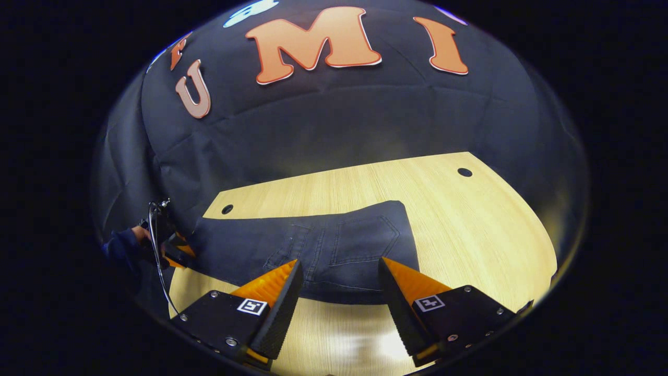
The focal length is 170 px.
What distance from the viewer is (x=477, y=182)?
0.352 meters

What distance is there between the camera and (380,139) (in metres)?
0.472

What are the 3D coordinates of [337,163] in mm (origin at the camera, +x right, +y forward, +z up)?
(7, 545, 109)

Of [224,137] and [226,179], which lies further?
[226,179]

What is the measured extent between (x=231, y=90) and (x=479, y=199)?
2.557 feet

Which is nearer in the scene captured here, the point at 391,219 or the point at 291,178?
the point at 391,219

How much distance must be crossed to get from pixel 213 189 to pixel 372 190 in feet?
2.376

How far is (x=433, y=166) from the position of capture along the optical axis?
1.493 ft

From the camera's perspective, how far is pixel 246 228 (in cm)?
38.4

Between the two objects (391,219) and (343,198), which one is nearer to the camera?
(391,219)

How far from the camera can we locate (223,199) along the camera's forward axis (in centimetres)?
58.0

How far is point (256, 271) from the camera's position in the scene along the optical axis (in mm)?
269

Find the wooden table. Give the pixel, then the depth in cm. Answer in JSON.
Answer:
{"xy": [469, 219], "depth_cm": 27.4}

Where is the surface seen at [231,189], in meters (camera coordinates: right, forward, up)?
(-0.457, 0.636, 0.012)

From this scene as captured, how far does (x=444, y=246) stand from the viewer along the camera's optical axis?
248mm

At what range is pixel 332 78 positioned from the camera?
340mm

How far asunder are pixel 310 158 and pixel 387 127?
0.268 metres

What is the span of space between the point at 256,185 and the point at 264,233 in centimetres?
31.4
